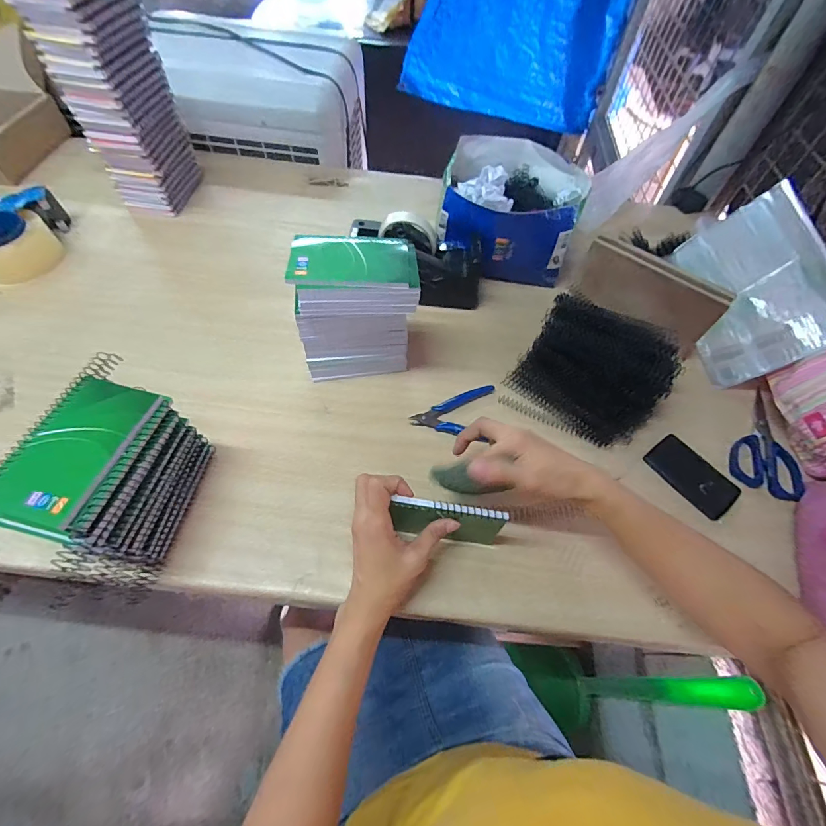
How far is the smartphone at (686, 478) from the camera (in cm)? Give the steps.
Edges: (654, 445), (729, 509)
Real size parallel to the image plane: about 12.2 cm
Size in pixels = sqrt((729 - 654)^2 + (509 - 445)^2) = 99 px
Focal length: about 390 px
Depth = focal length * real size / size in pixels = 390 * 12.2 / 99 = 48.1 cm
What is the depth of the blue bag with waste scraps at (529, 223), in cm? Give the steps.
Edges: (533, 141), (486, 277)
Real size parallel to the image plane: about 23.7 cm
Size in pixels = sqrt((533 - 486)^2 + (277 - 141)^2) = 144 px
Depth = focal length * real size / size in pixels = 390 * 23.7 / 144 = 64.2 cm
